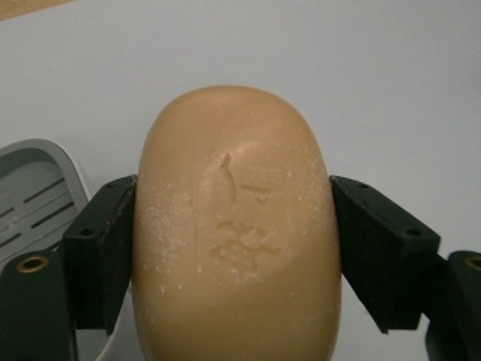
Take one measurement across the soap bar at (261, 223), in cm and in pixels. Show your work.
Actual span ~ 5.1 cm
Opposite edges: (134, 223), (334, 223)
Span in the image = 334 - 134 = 200 px
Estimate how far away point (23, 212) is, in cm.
17.2
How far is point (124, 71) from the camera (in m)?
0.278
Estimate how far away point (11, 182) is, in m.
0.180
